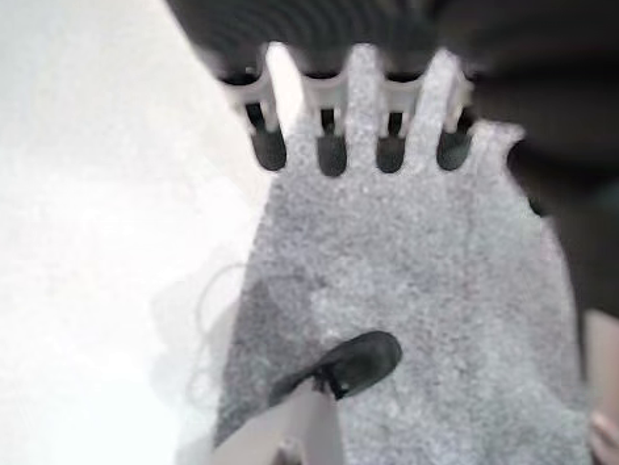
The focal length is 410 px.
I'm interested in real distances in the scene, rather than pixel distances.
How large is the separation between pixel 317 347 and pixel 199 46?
1.756 feet

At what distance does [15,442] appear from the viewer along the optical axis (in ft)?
1.938

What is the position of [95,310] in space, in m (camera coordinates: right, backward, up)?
(-0.304, -0.626, -0.115)

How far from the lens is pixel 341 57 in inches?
3.77

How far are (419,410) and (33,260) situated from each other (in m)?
0.601

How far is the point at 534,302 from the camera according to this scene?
59.6 cm

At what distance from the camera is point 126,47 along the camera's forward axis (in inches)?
28.85

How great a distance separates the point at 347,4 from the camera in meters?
0.073

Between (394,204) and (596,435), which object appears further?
(394,204)

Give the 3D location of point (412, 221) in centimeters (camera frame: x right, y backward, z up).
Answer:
(16.1, -63.0, 1.7)

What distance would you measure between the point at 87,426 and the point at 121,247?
0.828 feet

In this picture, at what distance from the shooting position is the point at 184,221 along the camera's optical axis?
2.137 ft

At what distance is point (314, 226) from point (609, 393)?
1.907ft

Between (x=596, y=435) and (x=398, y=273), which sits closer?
(x=596, y=435)

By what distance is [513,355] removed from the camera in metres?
0.575

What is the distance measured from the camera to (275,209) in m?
0.643

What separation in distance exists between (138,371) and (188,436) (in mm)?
117

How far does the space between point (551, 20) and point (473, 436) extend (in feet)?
2.051

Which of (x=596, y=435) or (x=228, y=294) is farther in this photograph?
(x=228, y=294)

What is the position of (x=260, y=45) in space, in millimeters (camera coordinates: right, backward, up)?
(-10, -93, 40)

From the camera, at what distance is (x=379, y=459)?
0.543m
